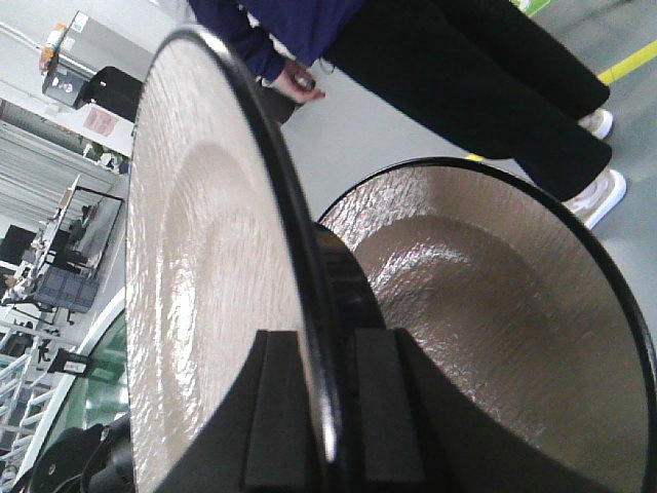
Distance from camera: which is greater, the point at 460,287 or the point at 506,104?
the point at 506,104
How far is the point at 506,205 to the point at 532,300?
1.6 inches
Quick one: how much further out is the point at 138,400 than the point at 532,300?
1.4 inches
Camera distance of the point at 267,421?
3.2 inches
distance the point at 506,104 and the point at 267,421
42.7 inches
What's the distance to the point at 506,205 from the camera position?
8.5 inches
